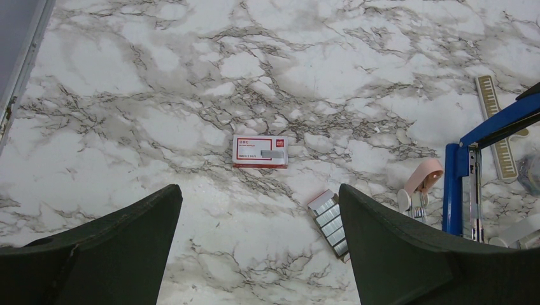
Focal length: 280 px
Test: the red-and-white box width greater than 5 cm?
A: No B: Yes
A
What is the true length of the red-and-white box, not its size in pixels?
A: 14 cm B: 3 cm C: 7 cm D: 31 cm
C
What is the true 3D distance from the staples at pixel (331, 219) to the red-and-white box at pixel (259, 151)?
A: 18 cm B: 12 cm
B
